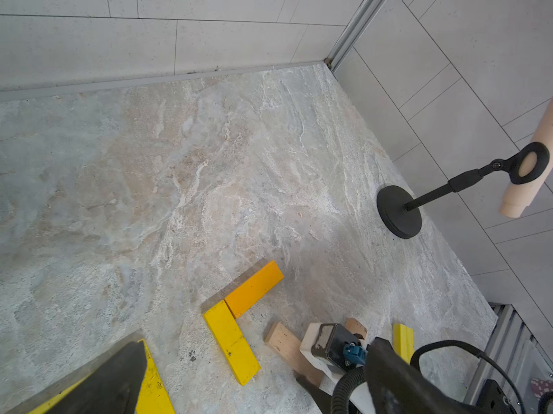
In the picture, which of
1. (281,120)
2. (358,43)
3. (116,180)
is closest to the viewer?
(116,180)

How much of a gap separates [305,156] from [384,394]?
16.71 inches

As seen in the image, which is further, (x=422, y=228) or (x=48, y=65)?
(x=422, y=228)

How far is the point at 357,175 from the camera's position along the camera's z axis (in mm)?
526

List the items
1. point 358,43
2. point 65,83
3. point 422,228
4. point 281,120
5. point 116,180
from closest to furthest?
point 116,180 < point 65,83 < point 281,120 < point 422,228 < point 358,43

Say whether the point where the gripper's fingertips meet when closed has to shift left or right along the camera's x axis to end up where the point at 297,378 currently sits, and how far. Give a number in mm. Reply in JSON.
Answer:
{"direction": "right", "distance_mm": 35}

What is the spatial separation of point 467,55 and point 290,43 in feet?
1.156

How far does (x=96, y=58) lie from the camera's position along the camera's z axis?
1.064 ft

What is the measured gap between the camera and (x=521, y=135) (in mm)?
489

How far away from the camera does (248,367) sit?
0.875 ft

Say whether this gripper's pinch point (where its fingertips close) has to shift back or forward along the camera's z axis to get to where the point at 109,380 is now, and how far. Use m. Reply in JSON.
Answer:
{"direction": "back", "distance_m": 0.027}

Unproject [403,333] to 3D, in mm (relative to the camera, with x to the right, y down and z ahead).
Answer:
(210, 199, 401)

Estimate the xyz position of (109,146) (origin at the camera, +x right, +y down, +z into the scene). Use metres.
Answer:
(-0.231, -0.078, 0.303)

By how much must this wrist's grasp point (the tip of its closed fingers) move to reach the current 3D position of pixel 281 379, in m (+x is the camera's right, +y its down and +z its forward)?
(0.015, 0.154, 0.198)

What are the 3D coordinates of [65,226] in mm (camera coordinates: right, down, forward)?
(-244, 20, 245)

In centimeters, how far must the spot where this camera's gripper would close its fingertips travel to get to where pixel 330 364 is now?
16.3

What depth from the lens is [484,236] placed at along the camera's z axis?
0.578 m

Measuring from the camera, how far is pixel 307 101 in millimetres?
545

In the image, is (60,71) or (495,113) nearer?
(60,71)

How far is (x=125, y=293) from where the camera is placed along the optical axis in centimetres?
24.8

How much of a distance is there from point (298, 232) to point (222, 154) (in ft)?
0.579

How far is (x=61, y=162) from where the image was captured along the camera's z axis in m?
0.267

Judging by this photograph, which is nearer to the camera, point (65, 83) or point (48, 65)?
point (48, 65)

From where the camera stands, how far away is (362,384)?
8.70 inches

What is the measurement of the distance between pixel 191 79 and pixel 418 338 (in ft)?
1.944

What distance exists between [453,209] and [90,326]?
0.738 metres

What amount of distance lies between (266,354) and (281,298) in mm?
70
